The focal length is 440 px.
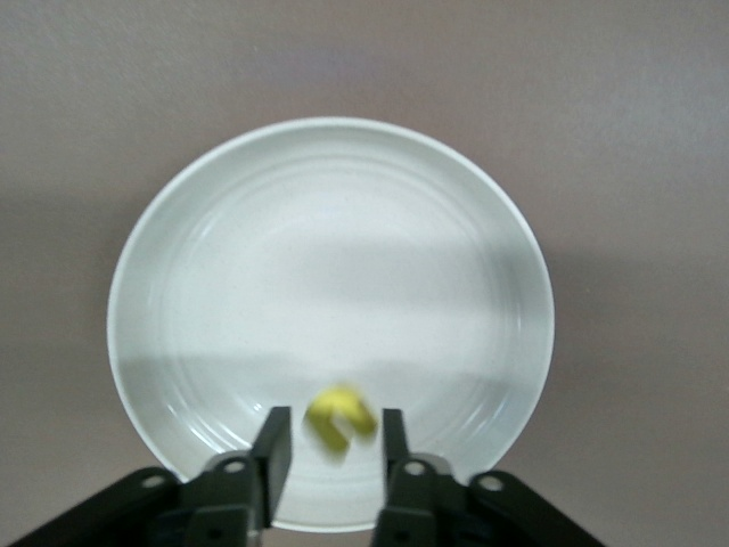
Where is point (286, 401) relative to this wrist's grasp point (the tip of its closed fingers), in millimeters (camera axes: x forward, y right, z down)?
(60, -30, 4)

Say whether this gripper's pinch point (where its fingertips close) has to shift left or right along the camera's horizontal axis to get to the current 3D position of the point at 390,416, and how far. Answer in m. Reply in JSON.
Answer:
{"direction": "right", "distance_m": 0.019}

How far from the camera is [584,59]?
0.641 ft

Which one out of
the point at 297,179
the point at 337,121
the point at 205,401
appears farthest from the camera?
the point at 205,401

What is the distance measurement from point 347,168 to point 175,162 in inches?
3.03

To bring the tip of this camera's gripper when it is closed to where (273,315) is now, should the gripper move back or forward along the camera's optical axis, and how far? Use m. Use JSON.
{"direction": "forward", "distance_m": 0.048}

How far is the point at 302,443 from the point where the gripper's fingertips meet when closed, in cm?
7.5

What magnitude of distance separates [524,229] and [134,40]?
18.2cm

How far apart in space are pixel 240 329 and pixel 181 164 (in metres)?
0.081

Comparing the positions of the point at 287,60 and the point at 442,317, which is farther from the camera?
the point at 442,317

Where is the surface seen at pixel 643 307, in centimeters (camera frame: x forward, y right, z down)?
(22.5, 14.2, 1.6)

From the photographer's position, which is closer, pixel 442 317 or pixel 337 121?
pixel 337 121

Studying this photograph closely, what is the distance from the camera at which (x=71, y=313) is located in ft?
0.686

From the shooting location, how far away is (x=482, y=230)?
0.201 m

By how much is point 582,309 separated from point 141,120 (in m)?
0.227

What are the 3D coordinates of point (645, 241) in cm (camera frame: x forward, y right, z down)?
(21.7, 13.8, -1.7)

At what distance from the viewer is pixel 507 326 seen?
21.4 cm

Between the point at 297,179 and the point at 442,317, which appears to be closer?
the point at 297,179

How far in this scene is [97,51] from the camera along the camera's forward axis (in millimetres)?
183

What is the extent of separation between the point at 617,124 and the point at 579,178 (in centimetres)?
2.9

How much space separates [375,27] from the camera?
187mm

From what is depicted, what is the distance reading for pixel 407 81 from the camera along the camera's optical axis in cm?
19.3

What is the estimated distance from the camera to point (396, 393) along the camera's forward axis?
22.7 cm

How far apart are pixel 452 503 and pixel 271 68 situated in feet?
0.582

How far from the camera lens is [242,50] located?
0.611 feet

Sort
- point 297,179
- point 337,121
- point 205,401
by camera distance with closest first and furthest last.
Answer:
point 337,121
point 297,179
point 205,401

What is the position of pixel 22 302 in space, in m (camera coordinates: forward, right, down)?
(0.206, -0.163, 0.013)
